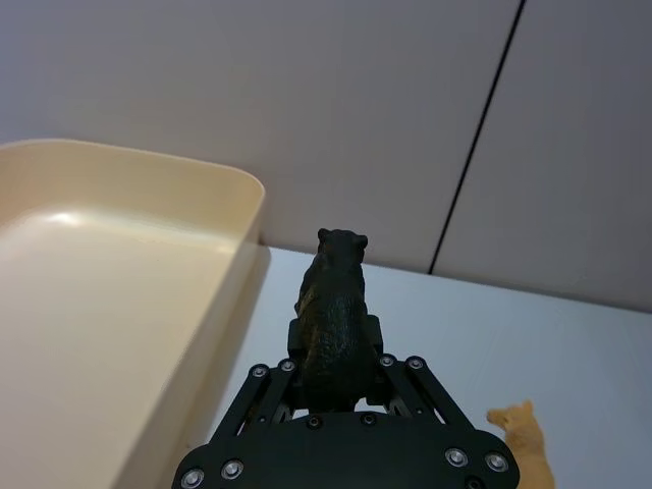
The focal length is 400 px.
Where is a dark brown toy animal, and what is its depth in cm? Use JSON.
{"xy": [338, 367], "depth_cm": 14.0}
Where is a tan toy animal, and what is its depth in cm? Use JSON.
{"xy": [524, 435], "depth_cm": 20.9}
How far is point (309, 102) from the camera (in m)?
0.335
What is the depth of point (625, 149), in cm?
31.7
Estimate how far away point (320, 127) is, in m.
0.346
